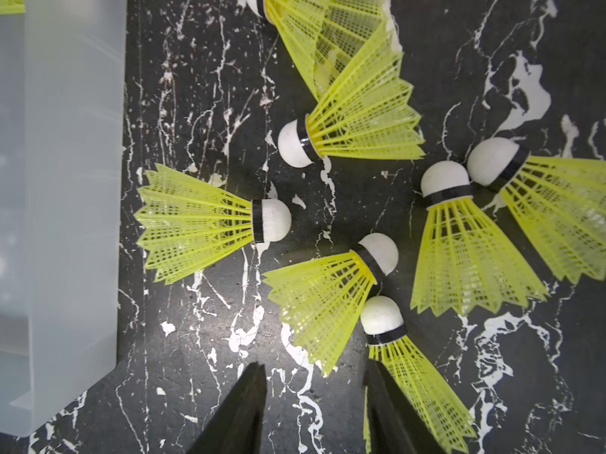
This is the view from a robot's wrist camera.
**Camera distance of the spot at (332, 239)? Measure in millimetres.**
Looks like 177 mm.

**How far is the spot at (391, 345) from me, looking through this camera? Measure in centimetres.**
15.5 cm, roughly.

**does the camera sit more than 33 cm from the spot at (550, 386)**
Nope.

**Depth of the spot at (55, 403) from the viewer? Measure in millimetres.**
Approximately 162 mm.

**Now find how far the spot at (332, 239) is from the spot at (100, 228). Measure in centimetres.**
Looks like 15.7 cm.

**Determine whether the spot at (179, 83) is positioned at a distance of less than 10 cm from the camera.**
Nope.

